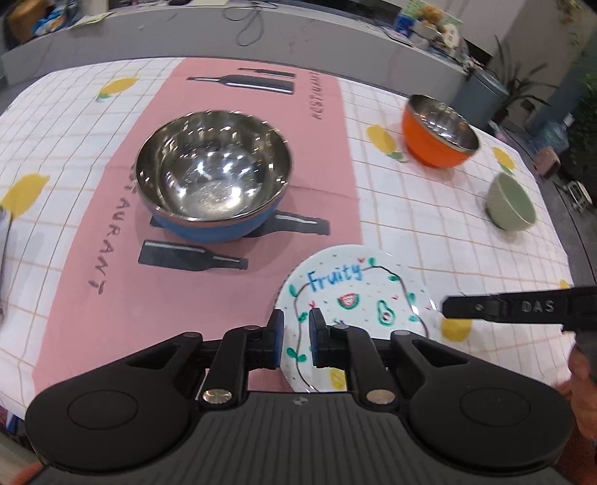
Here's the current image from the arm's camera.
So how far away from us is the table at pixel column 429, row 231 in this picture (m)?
It's roughly 0.318m from the lens.

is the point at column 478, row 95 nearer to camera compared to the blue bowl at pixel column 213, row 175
Nope

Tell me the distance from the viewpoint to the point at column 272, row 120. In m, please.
The camera is 0.354m from the point at column 272, row 120.

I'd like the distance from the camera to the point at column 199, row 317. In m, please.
The point at column 199, row 317 sits about 0.216m away.

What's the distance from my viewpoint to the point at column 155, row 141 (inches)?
I'd say 8.1in.

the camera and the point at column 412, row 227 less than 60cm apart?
Yep

